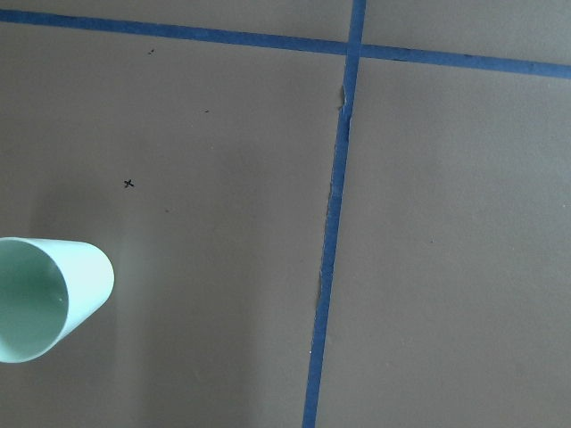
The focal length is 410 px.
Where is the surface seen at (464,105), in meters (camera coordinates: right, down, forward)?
(0.139, -0.084, 0.324)

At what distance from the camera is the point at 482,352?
1.071ft

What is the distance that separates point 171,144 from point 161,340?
158 mm

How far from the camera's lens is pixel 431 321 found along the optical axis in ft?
1.073

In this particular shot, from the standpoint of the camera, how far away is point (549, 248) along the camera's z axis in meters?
0.324

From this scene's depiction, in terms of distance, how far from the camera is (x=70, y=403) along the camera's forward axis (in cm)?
33.5

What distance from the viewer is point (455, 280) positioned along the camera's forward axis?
0.326 m

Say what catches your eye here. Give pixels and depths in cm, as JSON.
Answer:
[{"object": "green cup", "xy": [45, 299], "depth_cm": 32.4}]

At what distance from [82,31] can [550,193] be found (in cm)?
39.3

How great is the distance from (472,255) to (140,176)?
271mm

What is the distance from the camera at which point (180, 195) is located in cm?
33.0

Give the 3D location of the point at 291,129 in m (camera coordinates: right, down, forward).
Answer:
(0.004, -0.066, 0.327)

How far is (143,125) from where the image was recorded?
1.081 feet

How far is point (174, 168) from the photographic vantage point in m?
0.330

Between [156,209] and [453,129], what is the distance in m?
0.244
